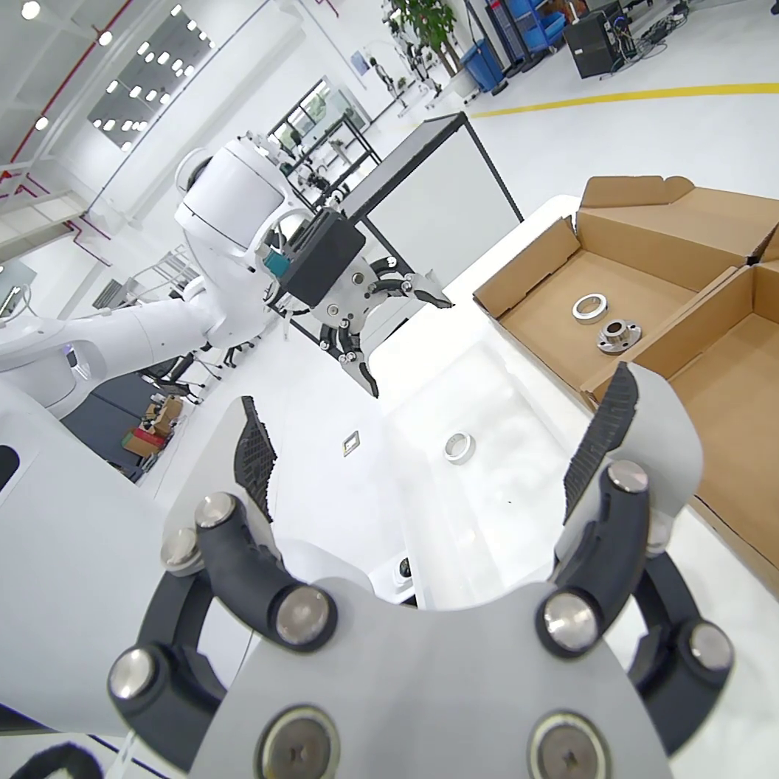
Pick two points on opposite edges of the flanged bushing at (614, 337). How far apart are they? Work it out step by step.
Actual size ≈ 5.9 cm
Edges: (599, 349), (635, 323)
Apparent size = √((635 - 599)² + (349 - 323)²) = 44 px
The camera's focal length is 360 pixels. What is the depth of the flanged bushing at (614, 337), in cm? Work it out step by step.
Distance from the camera = focal length · actual size / apparent size = 360 · 5.9 / 44 = 48.3 cm
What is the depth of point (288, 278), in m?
0.25
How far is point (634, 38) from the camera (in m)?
2.75
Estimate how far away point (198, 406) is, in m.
4.36
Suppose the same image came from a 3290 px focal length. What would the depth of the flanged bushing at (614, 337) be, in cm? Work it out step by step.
Distance from the camera = focal length · actual size / apparent size = 3290 · 5.9 / 44 = 441.2 cm
